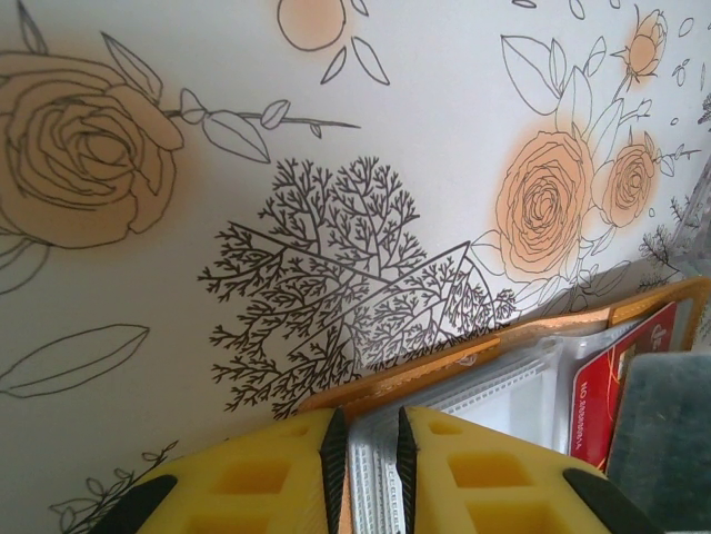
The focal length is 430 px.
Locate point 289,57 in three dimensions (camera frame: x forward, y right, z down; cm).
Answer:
(7.1, -1.2, -3.5)

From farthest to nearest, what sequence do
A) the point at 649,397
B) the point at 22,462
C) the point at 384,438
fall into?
the point at 649,397 > the point at 384,438 > the point at 22,462

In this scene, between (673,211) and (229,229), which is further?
(673,211)

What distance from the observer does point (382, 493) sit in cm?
9.7

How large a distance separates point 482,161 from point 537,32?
0.032 meters

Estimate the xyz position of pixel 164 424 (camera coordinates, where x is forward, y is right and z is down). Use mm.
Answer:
(76, -34, 28)

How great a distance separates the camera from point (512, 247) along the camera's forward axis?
0.113m

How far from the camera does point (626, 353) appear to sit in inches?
5.26

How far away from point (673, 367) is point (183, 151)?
0.157 m

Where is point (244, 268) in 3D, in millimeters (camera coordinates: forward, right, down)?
(77, -20, 0)

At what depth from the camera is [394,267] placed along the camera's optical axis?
3.71 inches

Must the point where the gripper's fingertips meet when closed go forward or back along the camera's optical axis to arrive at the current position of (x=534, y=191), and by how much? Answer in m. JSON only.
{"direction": "forward", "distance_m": 0.019}

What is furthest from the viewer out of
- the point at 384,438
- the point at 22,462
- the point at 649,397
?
the point at 649,397

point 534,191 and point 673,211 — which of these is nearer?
point 534,191

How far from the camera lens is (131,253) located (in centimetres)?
6.6

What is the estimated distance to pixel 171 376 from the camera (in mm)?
74

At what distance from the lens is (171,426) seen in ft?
0.252

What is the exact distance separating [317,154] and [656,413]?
0.145 metres

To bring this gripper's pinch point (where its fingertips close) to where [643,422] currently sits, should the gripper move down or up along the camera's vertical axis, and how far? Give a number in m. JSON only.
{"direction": "down", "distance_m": 0.018}

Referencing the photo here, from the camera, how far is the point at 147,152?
6.4cm

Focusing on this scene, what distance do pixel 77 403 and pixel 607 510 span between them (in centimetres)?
7.7

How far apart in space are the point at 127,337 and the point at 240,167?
33 mm

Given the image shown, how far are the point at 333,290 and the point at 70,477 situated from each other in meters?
0.054

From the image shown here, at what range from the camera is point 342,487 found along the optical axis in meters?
0.093

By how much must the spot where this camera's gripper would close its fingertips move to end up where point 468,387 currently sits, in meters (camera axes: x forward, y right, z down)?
(0.011, 0.025, -0.005)

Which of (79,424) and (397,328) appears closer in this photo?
(79,424)

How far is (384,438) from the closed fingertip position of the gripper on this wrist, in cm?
0.5
